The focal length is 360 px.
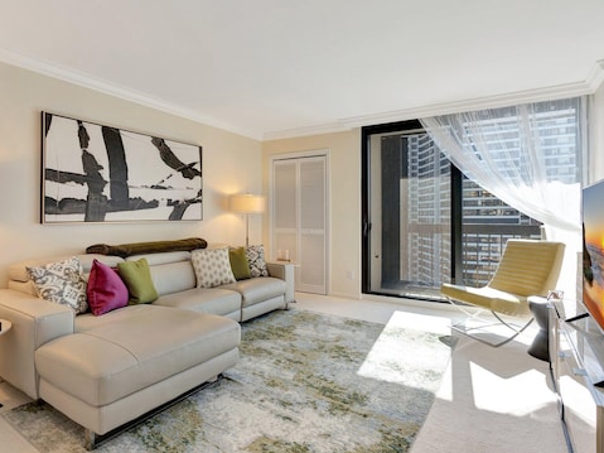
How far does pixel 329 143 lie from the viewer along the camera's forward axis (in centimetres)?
522

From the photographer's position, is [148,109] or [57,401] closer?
[57,401]

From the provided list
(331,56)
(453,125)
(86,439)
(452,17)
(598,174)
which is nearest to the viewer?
(86,439)

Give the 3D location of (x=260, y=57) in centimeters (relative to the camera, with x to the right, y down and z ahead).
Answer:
(-35, -138, 290)

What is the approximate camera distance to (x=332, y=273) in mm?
5252

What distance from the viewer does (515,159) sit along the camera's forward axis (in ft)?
13.5

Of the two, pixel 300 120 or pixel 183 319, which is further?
pixel 300 120

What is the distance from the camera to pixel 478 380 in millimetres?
2750

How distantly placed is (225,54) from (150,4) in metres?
0.77

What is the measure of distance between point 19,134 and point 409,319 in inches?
164

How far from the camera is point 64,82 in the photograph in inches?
121

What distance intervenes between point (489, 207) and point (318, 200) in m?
2.17

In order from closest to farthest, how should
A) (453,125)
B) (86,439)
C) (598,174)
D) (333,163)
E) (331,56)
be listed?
(86,439)
(331,56)
(598,174)
(453,125)
(333,163)

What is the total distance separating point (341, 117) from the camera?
15.8 ft

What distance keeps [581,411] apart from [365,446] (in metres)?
0.99

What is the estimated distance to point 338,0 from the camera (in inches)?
85.7

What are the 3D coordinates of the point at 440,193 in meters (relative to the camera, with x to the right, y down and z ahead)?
(1.71, -0.42, 4.66)

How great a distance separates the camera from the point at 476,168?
4.27 meters

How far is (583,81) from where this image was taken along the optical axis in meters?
3.67

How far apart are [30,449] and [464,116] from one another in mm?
4793

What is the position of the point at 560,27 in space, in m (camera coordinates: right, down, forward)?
(1.78, -1.39, 2.62)

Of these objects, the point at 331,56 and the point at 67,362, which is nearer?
the point at 67,362

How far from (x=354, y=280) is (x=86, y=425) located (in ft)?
12.4
